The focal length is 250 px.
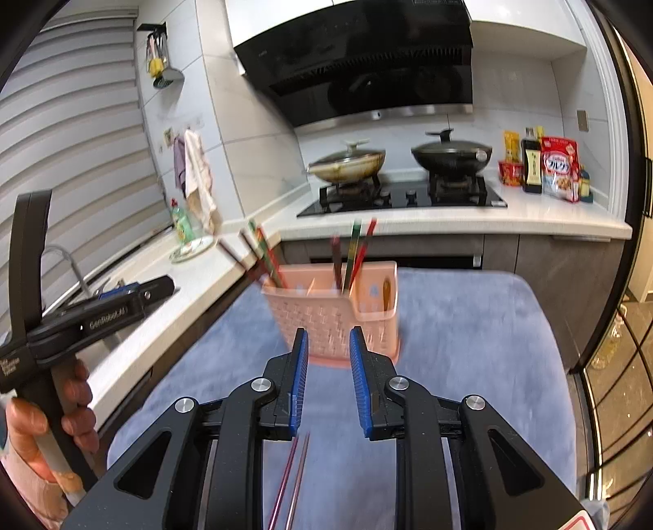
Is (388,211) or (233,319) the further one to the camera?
(388,211)

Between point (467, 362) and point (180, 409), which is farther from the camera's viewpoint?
point (467, 362)

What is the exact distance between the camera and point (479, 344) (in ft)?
1.132

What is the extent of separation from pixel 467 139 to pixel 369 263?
81.1 cm

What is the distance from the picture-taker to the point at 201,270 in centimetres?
71.0

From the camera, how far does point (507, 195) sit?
0.746 meters

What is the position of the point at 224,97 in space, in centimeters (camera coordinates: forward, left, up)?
(73.3, 39.5, 67.4)

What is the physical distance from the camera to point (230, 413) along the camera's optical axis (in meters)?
0.062

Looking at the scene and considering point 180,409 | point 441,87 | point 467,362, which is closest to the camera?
point 180,409

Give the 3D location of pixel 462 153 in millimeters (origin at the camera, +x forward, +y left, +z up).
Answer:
(665, -432, 388)

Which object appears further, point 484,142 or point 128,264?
point 484,142

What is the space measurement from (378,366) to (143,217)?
1.226 metres

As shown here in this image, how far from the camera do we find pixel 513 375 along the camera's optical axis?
27.6 centimetres

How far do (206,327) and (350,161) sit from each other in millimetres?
727

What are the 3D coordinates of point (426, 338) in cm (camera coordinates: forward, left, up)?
(39.2, -16.5, -10.8)

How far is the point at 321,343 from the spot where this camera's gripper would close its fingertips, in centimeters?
25.3

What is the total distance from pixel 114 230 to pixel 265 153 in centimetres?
75.4

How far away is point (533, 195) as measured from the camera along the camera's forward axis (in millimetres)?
712

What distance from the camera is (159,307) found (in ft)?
1.833

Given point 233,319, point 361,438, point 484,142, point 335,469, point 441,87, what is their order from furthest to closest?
point 484,142
point 441,87
point 233,319
point 361,438
point 335,469

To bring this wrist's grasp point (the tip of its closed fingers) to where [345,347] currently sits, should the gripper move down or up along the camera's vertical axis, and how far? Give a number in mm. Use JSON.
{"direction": "down", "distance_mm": 73}

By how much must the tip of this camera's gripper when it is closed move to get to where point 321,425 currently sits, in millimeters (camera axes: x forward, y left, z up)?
(169, 10, -168)

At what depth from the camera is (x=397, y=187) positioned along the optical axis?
1.044m

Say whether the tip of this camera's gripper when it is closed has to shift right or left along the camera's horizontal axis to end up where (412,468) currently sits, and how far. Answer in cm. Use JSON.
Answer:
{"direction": "right", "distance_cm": 1.9}

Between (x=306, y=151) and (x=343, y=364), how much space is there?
1214 mm

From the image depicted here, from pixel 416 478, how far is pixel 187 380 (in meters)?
0.486

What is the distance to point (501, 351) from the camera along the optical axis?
0.319 meters
